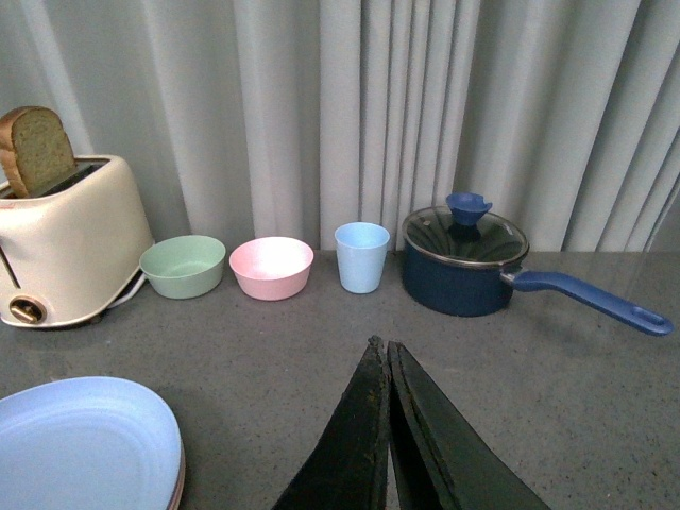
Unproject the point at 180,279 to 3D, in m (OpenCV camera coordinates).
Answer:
(-0.211, 0.026, 0.556)

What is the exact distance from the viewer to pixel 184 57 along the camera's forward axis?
547mm

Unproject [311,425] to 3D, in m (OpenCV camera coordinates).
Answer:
(-0.027, 0.157, 0.401)

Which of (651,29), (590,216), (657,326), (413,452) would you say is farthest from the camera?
(590,216)

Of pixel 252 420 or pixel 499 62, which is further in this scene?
pixel 499 62

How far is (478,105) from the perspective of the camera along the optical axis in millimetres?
619

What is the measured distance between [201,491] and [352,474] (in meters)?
0.349

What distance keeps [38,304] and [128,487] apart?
0.265 metres

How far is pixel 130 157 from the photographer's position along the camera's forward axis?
642mm

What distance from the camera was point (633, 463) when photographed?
377 mm

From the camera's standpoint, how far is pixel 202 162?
0.628m

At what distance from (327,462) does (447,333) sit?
0.489m

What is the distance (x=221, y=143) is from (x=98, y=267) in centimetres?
24.8

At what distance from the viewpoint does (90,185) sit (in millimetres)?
511

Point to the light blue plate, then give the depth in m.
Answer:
(81,442), 0.368 m

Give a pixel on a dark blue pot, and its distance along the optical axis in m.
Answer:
(468,267), 0.512 m

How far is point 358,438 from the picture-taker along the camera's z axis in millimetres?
68

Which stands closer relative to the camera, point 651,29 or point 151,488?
point 151,488

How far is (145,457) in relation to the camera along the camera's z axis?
351 millimetres
